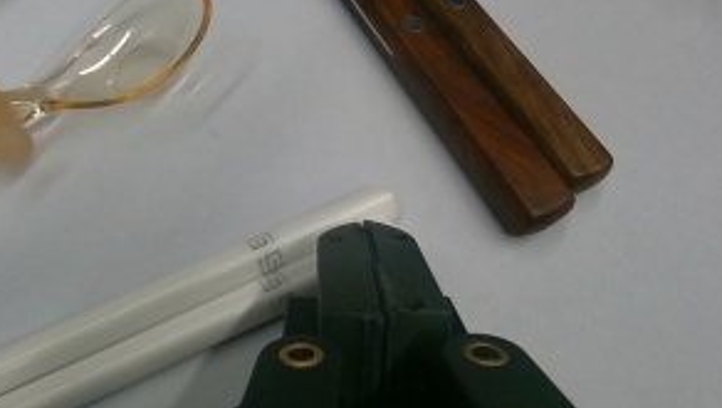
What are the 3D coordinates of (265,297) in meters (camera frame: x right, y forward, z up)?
(-0.020, 0.108, -0.019)

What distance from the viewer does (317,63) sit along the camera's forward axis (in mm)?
149

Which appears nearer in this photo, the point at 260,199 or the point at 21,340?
the point at 21,340

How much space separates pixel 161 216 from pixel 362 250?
0.051m

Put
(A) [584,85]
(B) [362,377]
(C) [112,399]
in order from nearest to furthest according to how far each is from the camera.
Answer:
(B) [362,377] → (C) [112,399] → (A) [584,85]

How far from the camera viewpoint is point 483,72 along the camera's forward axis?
5.63 inches

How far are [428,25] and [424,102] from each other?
2.3cm

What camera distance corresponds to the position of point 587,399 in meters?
0.119

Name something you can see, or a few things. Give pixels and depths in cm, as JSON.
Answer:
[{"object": "amber plastic spoon", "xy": [97, 60], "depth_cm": 13.3}]

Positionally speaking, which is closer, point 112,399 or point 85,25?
point 112,399

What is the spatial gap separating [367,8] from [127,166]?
7.8 centimetres

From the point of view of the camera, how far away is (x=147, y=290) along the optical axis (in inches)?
4.20

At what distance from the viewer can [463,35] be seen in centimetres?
14.7

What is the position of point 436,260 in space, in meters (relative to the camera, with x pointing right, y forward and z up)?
(0.017, 0.127, -0.013)

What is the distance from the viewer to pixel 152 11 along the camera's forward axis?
14.6 centimetres

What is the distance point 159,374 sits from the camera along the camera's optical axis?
10.0cm

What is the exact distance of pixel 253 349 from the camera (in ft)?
0.350

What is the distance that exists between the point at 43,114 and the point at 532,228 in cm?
11.6
